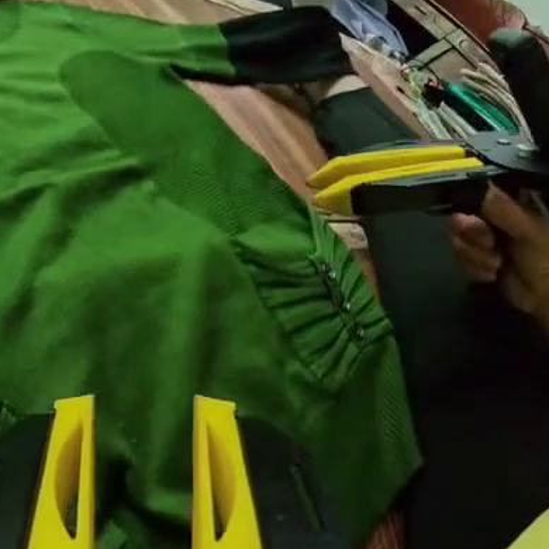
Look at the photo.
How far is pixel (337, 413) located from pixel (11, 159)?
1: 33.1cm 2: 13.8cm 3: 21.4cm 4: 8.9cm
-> 1
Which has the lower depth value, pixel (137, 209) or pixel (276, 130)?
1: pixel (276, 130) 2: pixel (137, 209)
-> 2
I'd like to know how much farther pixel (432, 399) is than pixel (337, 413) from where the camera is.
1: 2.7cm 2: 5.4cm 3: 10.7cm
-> 2
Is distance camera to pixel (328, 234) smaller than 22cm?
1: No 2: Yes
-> 1
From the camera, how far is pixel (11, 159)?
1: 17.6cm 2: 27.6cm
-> 2
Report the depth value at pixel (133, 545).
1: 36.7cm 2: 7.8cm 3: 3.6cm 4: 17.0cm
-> 4
